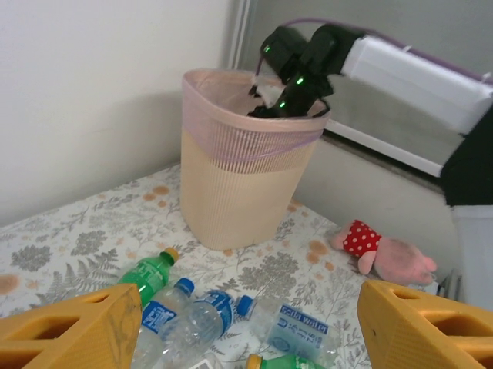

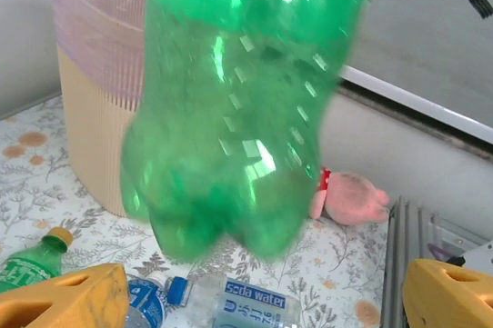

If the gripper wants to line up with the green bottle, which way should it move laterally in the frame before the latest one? left
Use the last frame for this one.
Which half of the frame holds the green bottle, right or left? left
